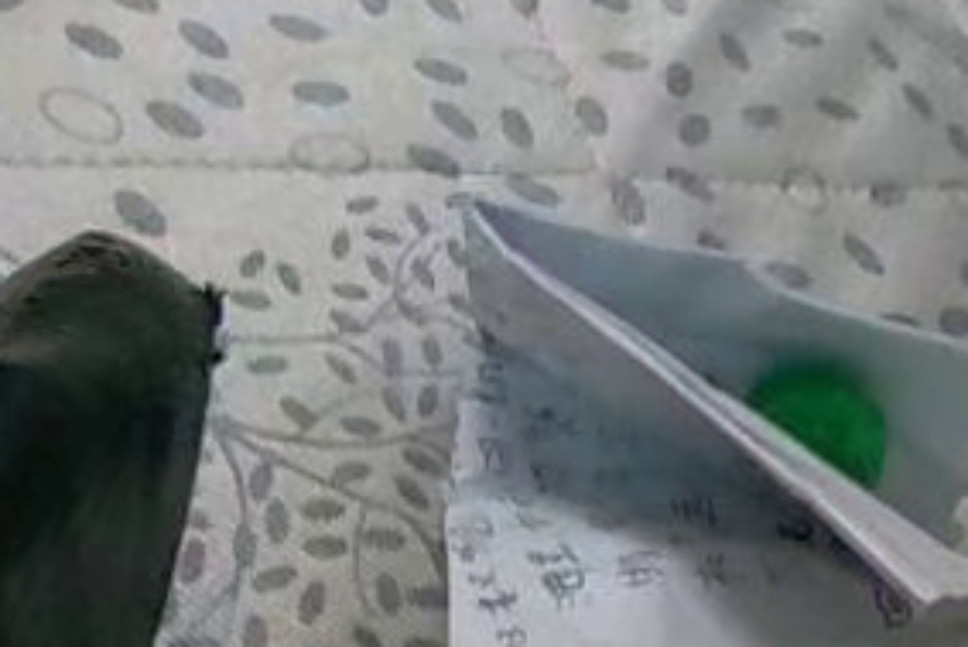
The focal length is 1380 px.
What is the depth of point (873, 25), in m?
0.269
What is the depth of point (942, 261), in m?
0.228
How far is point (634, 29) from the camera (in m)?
0.242
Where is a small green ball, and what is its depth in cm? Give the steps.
Location: (819, 405)
Edge pixels: (773, 370), (883, 451)
Size in pixels = sqrt((883 - 773)^2 + (451 - 370)^2) = 137 px
Physical size: about 1.7 cm
Distance from the camera = focal length * physical size / size in pixels = 1380 * 1.7 / 137 = 17.1 cm
